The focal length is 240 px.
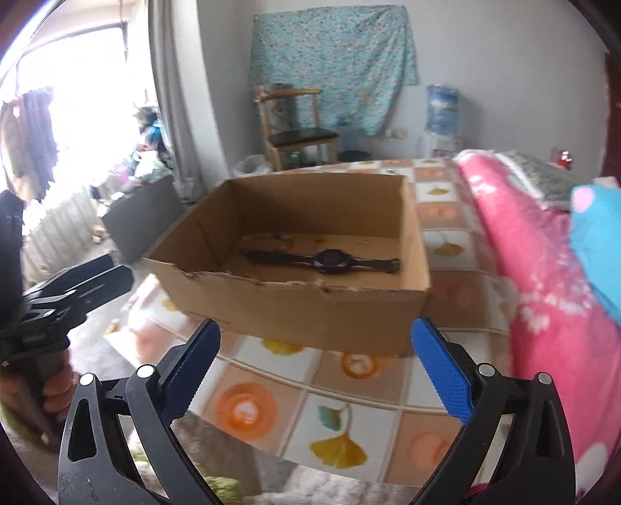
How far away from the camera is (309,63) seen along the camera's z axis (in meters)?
1.35

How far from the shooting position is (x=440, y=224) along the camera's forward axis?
372 mm

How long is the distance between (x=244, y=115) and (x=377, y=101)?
1017 mm

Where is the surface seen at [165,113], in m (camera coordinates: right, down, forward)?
(-1.027, -0.956, 1.152)

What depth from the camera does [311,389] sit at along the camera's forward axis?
20.9cm

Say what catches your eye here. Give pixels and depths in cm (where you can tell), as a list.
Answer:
- black wristwatch (332, 259): 32.6 cm
- open cardboard box (295, 307): 19.9 cm
- water dispenser (441, 117)
- pink blanket (543, 272)
- wooden chair (299, 132): 135.8 cm

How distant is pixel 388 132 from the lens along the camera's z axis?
1.59m

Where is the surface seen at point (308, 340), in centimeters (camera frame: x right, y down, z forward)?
(-0.9, 8.7, 23.4)

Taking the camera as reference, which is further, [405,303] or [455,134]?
[455,134]

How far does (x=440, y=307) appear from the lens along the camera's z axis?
25.7 centimetres

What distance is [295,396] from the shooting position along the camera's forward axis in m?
0.20

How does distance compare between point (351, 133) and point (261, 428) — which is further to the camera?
point (351, 133)

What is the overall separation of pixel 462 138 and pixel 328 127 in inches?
41.52

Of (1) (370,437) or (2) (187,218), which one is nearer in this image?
(1) (370,437)

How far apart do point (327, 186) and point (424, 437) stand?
32.8 cm

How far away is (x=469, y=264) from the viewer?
0.954 feet

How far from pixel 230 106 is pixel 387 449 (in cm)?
189.6

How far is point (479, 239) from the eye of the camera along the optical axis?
32.6 centimetres
